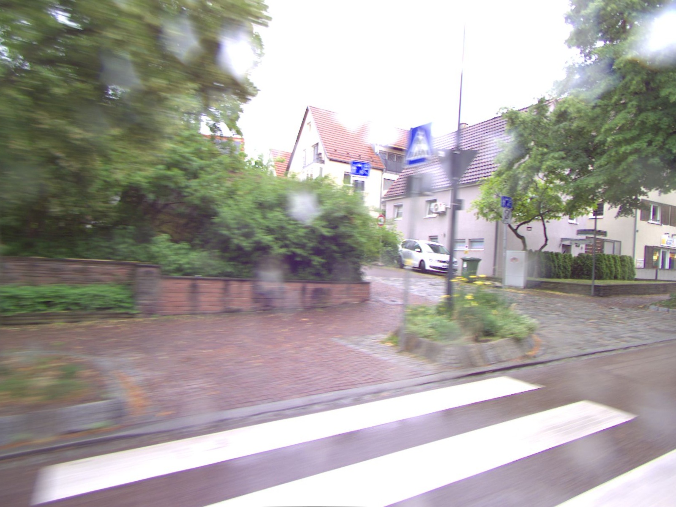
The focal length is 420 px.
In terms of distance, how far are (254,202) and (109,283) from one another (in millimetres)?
3552

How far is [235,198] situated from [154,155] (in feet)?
16.8

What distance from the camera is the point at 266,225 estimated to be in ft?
30.8

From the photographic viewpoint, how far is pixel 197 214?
1121cm

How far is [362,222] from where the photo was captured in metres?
11.5

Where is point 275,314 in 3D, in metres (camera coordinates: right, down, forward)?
(-1.42, 1.31, 9.23)

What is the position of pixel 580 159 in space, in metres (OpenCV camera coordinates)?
(8.64, -3.22, 15.35)

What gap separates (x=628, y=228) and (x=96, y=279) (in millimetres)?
31387

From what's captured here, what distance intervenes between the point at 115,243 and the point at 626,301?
15144 millimetres

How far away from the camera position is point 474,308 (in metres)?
6.44

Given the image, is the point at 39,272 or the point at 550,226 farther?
the point at 550,226

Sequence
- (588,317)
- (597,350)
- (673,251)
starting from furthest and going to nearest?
(673,251)
(588,317)
(597,350)

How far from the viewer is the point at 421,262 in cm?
2182

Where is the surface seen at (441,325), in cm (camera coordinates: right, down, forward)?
(154, 104, 633)

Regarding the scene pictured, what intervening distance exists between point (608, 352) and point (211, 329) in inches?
262

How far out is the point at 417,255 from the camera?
22224 mm

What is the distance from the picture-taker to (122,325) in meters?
7.57

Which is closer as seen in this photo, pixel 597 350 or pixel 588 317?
pixel 597 350

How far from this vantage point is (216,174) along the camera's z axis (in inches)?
365

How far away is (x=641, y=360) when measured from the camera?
21.3ft

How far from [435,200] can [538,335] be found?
61.3ft

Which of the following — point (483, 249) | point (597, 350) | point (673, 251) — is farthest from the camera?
point (673, 251)
